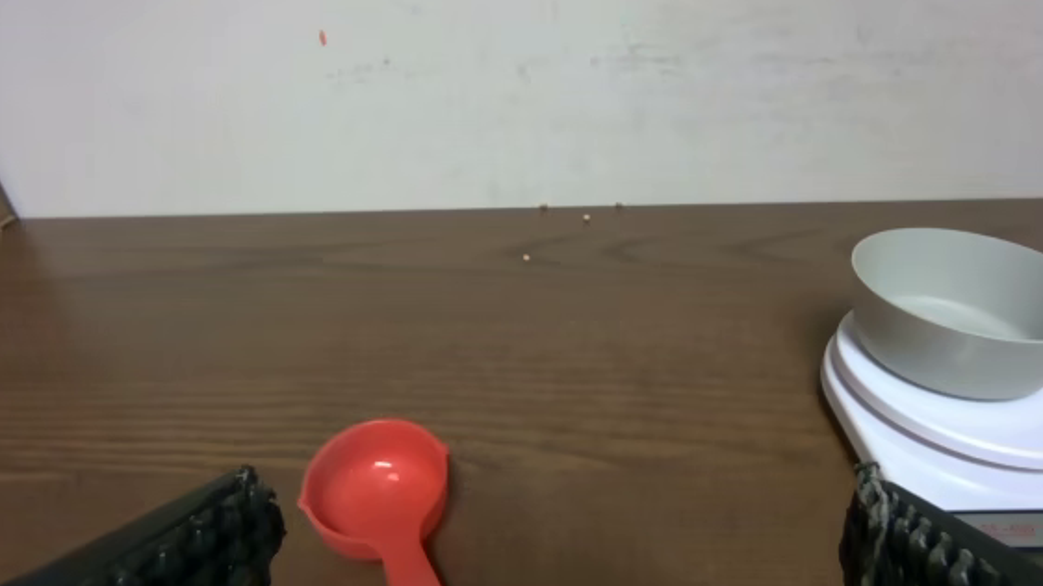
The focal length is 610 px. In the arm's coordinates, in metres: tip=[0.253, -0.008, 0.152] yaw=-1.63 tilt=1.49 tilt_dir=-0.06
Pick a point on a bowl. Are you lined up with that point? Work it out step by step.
Bowl: pixel (978, 314)
Where the gripper would land, going straight down: below the image
Gap right in the image ≈ 0.243 m
Gap up in the image ≈ 0.237 m
Image right, in the arm's axes = (cos(yaw), sin(yaw)) = (cos(-1.63), sin(-1.63)) = (-0.059, -0.998)
Image up, in the arm's axes = (-sin(yaw), cos(yaw)) = (0.998, -0.059)
Move = gap right × image right + gap up × image up = 0.243 × (-0.059, -0.998) + 0.237 × (0.998, -0.059) = (0.222, -0.256) m
New position = tip + move = (0.253, -0.008) + (0.222, -0.256) = (0.475, -0.264) m
Length of the move = √(0.222² + (-0.256)²) = 0.339 m
Lined up (within 0.02 m)? 0.339 ≥ 0.02, so no
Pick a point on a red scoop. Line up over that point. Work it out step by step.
Red scoop: pixel (377, 475)
Where the gripper would land, going straight down: below the image
Gap right in the image ≈ -0.095 m
Gap up in the image ≈ 0.144 m
Image right, in the arm's axes = (cos(yaw), sin(yaw)) = (cos(-1.63), sin(-1.63)) = (-0.059, -0.998)
Image up, in the arm's axes = (-sin(yaw), cos(yaw)) = (0.998, -0.059)
Move = gap right × image right + gap up × image up = -0.095 × (-0.059, -0.998) + 0.144 × (0.998, -0.059) = (0.149, 0.086) m
New position = tip + move = (0.253, -0.008) + (0.149, 0.086) = (0.402, 0.078) m
Length of the move = √(0.149² + 0.086²) = 0.172 m
Lined up before the move (within 0.02 m)? 0.172 ≥ 0.02, so no
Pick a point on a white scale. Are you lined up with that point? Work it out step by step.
White scale: pixel (1032, 464)
Where the gripper would land, going straight down: below the image
Gap right in the image ≈ 0.212 m
Gap up in the image ≈ 0.132 m
Image right, in the arm's axes = (cos(yaw), sin(yaw)) = (cos(-1.63), sin(-1.63)) = (-0.059, -0.998)
Image up, in the arm's axes = (-sin(yaw), cos(yaw)) = (0.998, -0.059)
Move = gap right × image right + gap up × image up = 0.212 × (-0.059, -0.998) + 0.132 × (0.998, -0.059) = (0.119, -0.219) m
New position = tip + move = (0.253, -0.008) + (0.119, -0.219) = (0.372, -0.227) m
Length of the move = √(0.119² + (-0.219)²) = 0.249 m
Lined up (within 0.02 m)? 0.249 ≥ 0.02, so no
